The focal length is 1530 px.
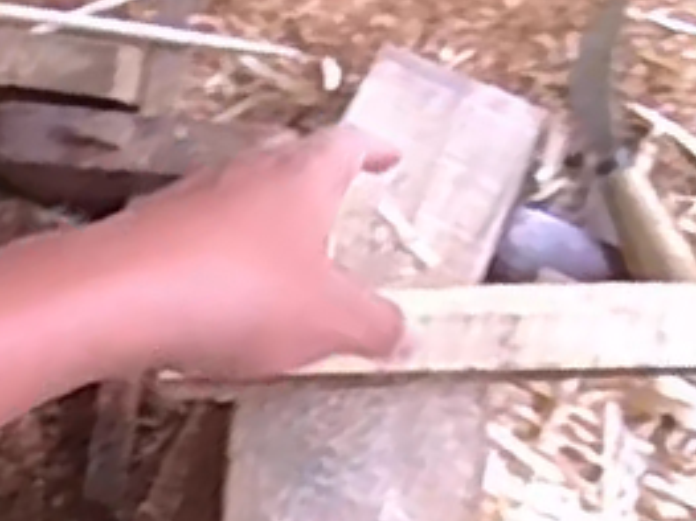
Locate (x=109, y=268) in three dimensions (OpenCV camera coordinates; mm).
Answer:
(-65, 2, 414)

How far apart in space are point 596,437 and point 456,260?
0.103 meters

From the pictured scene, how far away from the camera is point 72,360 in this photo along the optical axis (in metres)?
0.405

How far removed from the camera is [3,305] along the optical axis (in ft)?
1.284

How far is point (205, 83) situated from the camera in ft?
2.581

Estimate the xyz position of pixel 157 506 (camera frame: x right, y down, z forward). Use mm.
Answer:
(-83, 107, 675)

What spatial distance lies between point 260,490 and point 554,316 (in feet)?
0.442

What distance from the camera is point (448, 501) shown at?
0.627m

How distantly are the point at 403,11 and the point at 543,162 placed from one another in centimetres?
11.1

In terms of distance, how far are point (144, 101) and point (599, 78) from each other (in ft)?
0.786

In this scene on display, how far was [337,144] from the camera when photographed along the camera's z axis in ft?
1.695

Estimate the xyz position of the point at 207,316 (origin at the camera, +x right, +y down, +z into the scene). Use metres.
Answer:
(-0.039, 0.015, 0.426)

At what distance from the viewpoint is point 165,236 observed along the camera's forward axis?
432 mm

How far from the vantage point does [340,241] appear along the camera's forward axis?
2.329 feet

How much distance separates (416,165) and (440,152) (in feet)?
0.044

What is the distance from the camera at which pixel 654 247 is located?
71.5cm

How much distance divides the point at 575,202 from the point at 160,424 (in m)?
0.233

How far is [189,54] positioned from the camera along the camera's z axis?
785 millimetres
